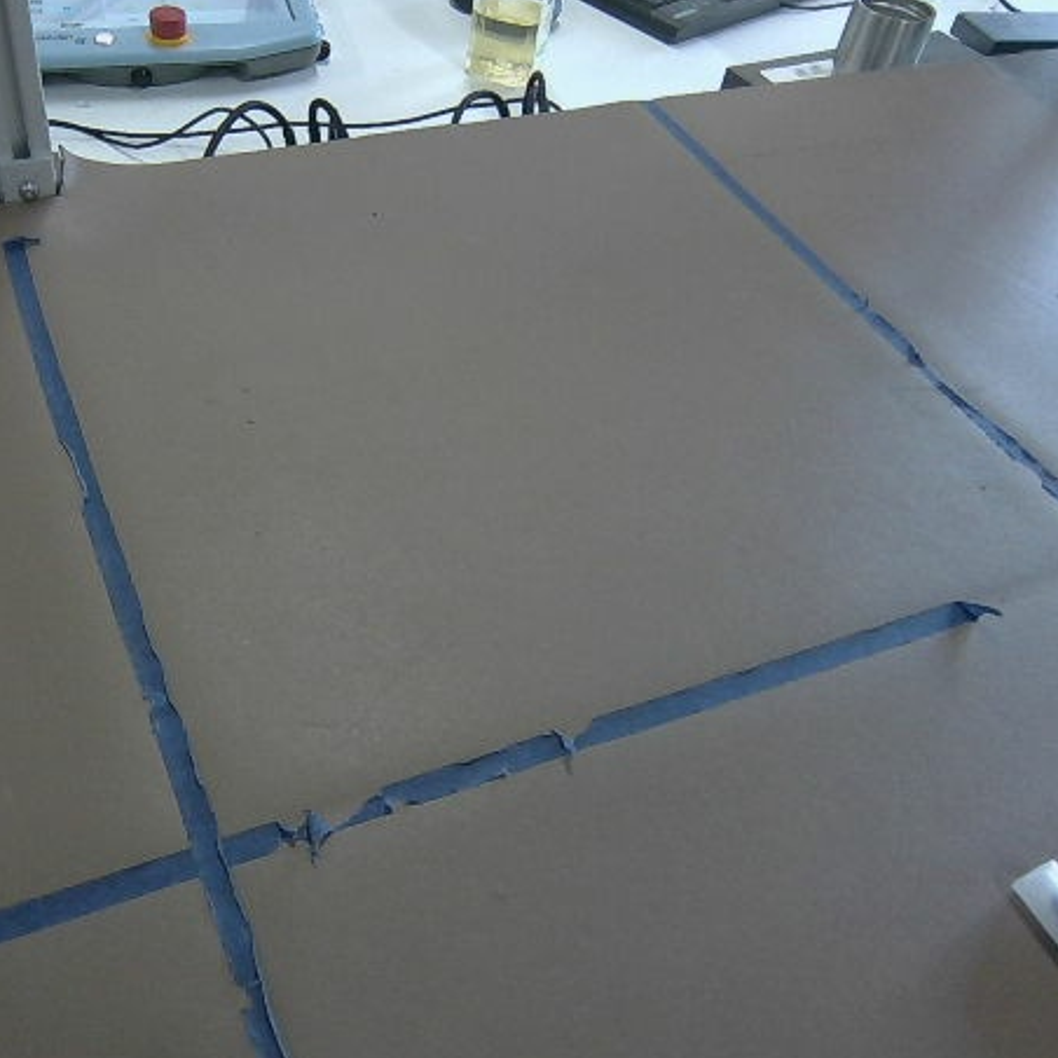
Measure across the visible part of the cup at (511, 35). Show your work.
Physical span ~ 5.6 cm
Opposite edges: (474, 32), (544, 39)
Span in the image = sqrt((544 - 474)**2 + (39 - 32)**2) = 70 px
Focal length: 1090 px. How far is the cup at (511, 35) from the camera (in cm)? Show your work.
Depth = focal length * physical span / span in the image = 1090 * 5.6 / 70 = 87.2 cm
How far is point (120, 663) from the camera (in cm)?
38.0
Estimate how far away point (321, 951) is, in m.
0.318
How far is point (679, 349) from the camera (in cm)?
51.9
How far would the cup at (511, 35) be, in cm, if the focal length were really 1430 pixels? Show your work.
Depth = focal length * physical span / span in the image = 1430 * 5.6 / 70 = 114.4 cm
